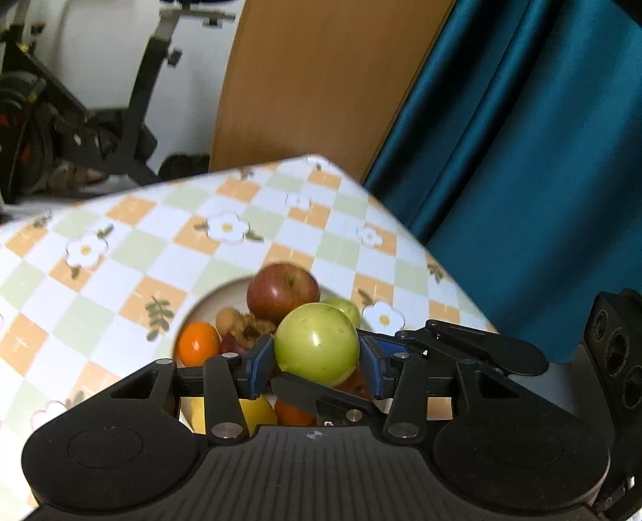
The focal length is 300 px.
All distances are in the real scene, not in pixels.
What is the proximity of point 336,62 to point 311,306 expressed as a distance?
1.398ft

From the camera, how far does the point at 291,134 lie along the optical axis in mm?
495

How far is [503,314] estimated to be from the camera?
15.96 inches

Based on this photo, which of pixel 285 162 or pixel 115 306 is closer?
pixel 115 306

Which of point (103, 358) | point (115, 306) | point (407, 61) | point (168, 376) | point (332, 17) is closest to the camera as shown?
point (168, 376)

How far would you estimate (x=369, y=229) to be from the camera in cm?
43.3

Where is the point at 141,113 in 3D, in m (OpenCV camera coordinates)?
(-0.488, -0.442, 0.662)

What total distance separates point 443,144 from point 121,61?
3.454ft

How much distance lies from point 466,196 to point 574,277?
21.4 cm

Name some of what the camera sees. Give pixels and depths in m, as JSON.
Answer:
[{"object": "tall wooden panel", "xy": [317, 80], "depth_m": 0.418}, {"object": "teal curtain", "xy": [522, 160], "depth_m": 0.327}]

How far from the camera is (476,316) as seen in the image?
0.391 meters

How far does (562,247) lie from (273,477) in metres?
0.433

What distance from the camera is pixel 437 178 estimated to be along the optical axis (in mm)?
502

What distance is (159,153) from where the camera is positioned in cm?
101.1

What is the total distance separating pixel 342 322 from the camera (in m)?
0.145

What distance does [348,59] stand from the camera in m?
0.391

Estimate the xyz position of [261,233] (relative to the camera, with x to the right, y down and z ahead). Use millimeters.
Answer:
(-64, -45, 361)

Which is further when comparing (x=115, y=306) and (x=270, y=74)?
(x=270, y=74)
